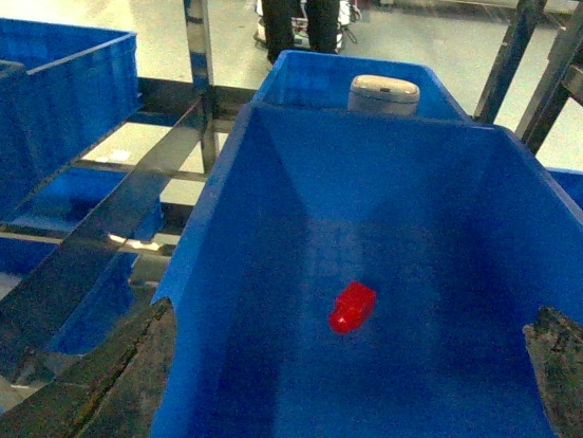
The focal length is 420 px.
depth of the red block seen at x=352, y=308
In millimeters, please.
460 mm.
depth of the surface at x=74, y=254
In millimeters, please.
511 mm.
depth of the surface at x=18, y=329
In millimeters, please.
421 mm.
depth of the surface at x=152, y=393
In millimeters, please.
91 mm.
